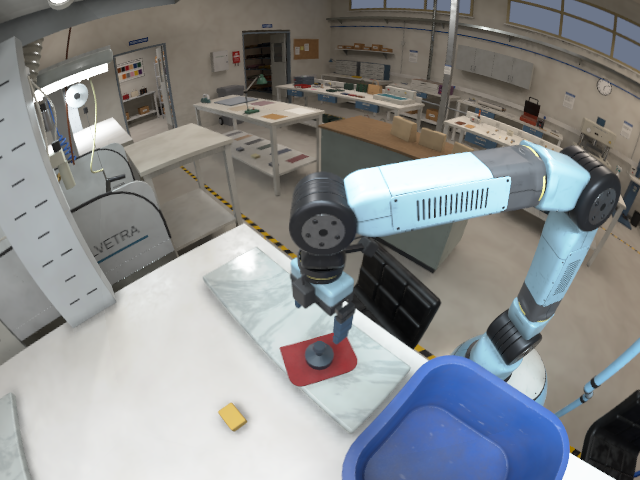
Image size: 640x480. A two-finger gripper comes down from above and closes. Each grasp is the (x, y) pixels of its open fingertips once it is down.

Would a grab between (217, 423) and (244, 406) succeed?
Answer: Yes

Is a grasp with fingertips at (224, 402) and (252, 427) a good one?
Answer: Yes

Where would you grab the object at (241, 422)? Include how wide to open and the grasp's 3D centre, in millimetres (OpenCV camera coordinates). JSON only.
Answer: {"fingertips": [[222, 425], [244, 410]], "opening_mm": 61, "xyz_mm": [-183, 379, 492]}

